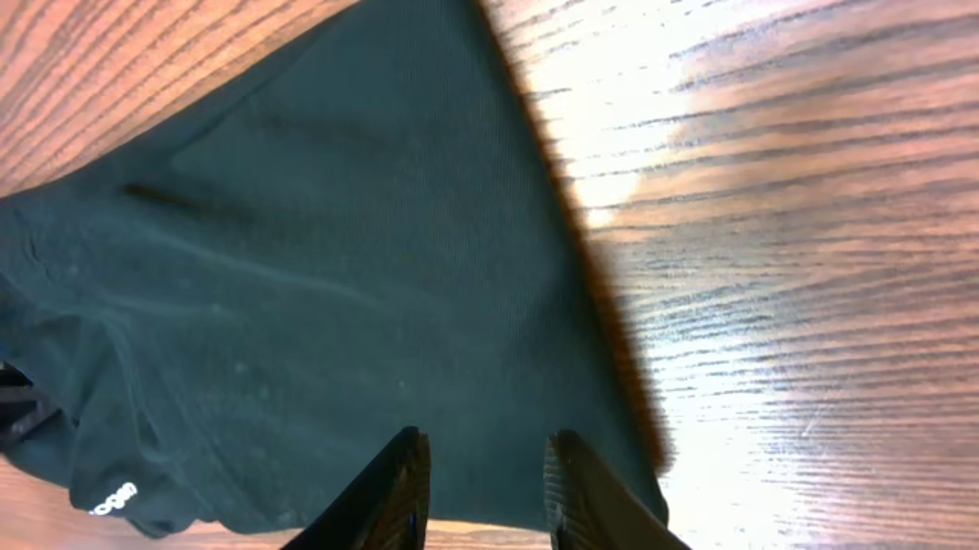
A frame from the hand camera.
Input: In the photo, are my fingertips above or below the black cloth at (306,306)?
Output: Below
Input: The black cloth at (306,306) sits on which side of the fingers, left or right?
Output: Left
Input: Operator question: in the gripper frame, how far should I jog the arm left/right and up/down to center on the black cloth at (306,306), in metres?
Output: 0.076 metres to the left / 0.028 metres down
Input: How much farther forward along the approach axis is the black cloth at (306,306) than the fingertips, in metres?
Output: 0.111 metres
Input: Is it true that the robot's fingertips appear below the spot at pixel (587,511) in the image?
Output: No
